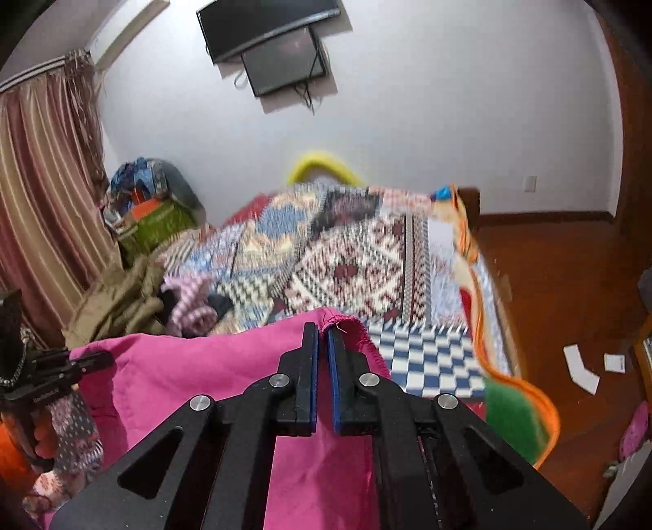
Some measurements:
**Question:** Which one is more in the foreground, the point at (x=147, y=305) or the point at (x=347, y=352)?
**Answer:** the point at (x=347, y=352)

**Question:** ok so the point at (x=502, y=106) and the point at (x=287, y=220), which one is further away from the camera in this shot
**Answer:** the point at (x=502, y=106)

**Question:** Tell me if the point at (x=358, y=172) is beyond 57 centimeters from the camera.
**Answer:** yep

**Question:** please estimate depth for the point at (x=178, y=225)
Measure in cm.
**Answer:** 155.1 centimeters

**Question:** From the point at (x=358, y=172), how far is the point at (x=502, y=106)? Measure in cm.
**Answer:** 92.4 centimeters

